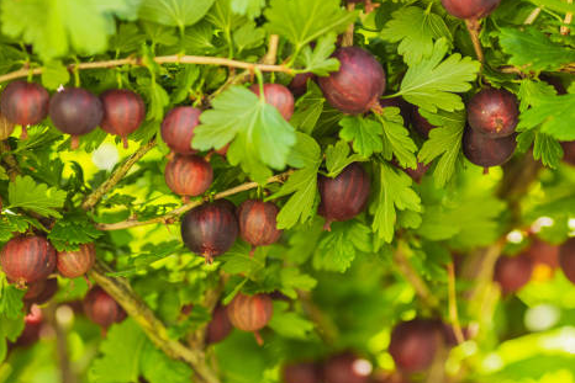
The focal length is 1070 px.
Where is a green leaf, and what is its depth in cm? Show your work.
Location: (68, 12)
Opposite edges: (1, 24), (137, 0)
Apparent size = √((137 - 1)² + (24 - 0)²) = 138 px
True size ≈ 3.5 cm
Depth = focal length · true size / apparent size = 1070 · 3.5 / 138 = 27.1 cm
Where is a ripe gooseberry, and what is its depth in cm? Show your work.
Location: (354, 81)
Opposite edges: (344, 112), (363, 49)
Apparent size = √((363 - 344)² + (112 - 49)²) = 66 px
True size ≈ 1.9 cm
Depth = focal length · true size / apparent size = 1070 · 1.9 / 66 = 30.8 cm
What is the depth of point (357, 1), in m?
0.305
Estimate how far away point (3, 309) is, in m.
0.352
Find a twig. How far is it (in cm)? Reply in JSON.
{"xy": [133, 62], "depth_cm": 30.7}
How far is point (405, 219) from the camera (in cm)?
36.4
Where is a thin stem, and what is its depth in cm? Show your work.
Location: (191, 205)
Opposite edges: (100, 229), (293, 170)
Apparent size = √((293 - 100)² + (229 - 170)²) = 202 px
True size ≈ 6.7 cm
Depth = focal length · true size / apparent size = 1070 · 6.7 / 202 = 35.5 cm
